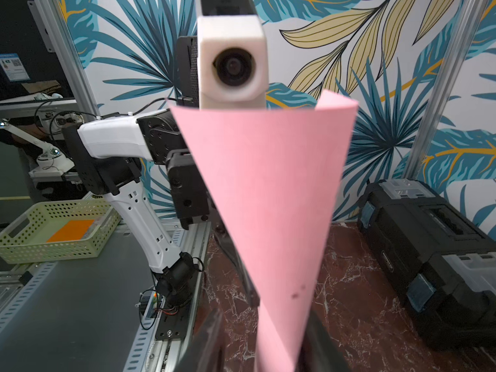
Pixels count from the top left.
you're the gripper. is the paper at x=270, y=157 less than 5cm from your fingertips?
No
